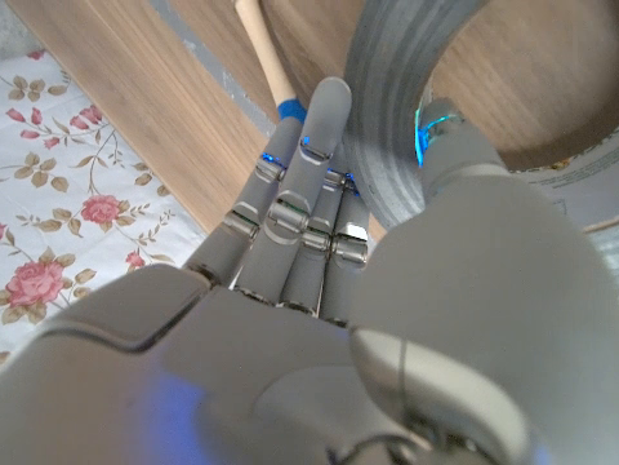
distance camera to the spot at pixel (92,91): 33.9 cm
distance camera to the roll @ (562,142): 13.8 cm
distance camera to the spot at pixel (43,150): 37.8 cm
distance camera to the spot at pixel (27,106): 38.7 cm
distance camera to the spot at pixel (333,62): 17.4 cm
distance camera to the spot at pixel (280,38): 18.4 cm
